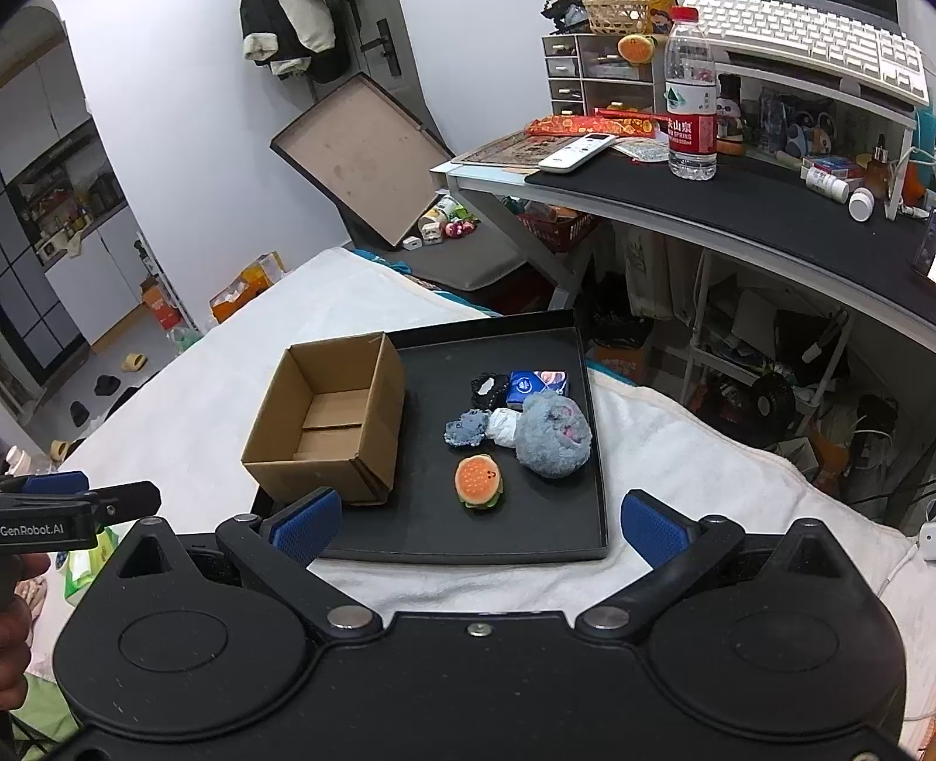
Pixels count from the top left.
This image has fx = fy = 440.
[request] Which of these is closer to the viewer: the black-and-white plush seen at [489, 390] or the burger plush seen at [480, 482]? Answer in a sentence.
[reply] For the black-and-white plush seen at [489, 390] versus the burger plush seen at [480, 482], closer to the camera is the burger plush.
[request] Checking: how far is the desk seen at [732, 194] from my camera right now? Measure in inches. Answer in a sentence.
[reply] From the lens, the desk seen at [732, 194] is about 16.0 inches away.
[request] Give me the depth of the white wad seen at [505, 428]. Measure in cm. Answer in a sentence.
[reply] In this image, the depth of the white wad seen at [505, 428] is roughly 50.0 centimeters.
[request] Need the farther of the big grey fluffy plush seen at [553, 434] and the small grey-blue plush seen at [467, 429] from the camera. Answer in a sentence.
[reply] Of the two, the big grey fluffy plush seen at [553, 434] and the small grey-blue plush seen at [467, 429], the farther is the small grey-blue plush.
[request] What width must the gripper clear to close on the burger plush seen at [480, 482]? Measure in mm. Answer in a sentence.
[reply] The real width of the burger plush seen at [480, 482] is roughly 50 millimeters.
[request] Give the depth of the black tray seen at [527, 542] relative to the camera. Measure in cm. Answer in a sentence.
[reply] The distance from the camera to the black tray seen at [527, 542] is 42.6 centimeters.
